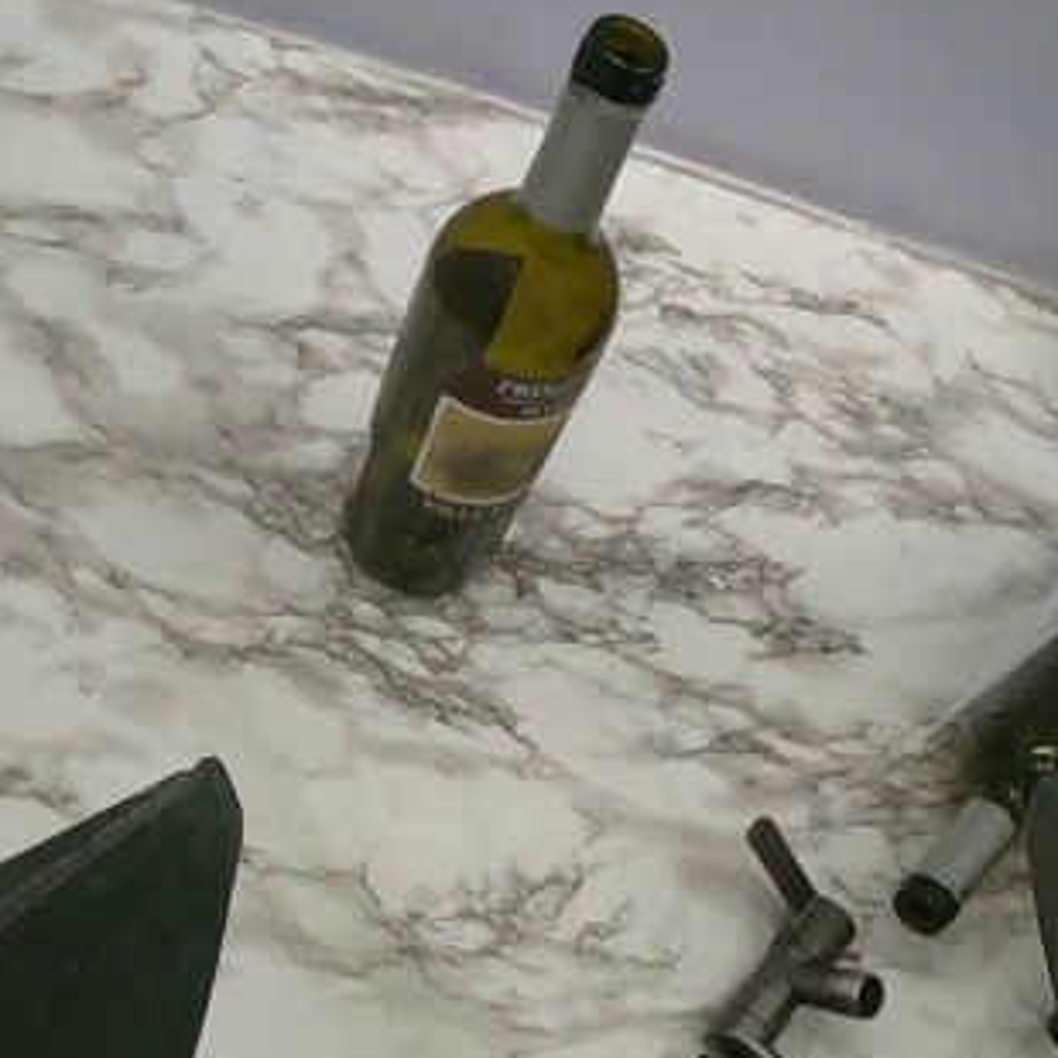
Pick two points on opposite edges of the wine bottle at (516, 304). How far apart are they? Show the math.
True span ≈ 7.1 cm
Edge pixels: (427, 269), (608, 341)
Apparent span = sqrt((608 - 427)^2 + (341 - 269)^2) = 195 px
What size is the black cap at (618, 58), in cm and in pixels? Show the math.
True span ≈ 2.6 cm
Edge pixels: (584, 41), (661, 79)
Apparent span = sqrt((661 - 584)^2 + (79 - 41)^2) = 86 px
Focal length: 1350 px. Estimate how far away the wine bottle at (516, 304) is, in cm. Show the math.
Distance from the camera = focal length * true span / apparent span = 1350 * 7.1 / 195 = 49.2 cm
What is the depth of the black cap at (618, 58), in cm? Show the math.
Distance from the camera = focal length * true span / apparent span = 1350 * 2.6 / 86 = 40.8 cm
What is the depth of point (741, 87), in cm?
82.6
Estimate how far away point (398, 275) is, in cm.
72.0
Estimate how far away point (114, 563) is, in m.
0.578
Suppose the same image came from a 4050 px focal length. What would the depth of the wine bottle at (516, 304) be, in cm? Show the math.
Distance from the camera = focal length * true span / apparent span = 4050 * 7.1 / 195 = 147.5 cm
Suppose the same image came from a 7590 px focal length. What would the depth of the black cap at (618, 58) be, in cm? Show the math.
Distance from the camera = focal length * true span / apparent span = 7590 * 2.6 / 86 = 229.5 cm
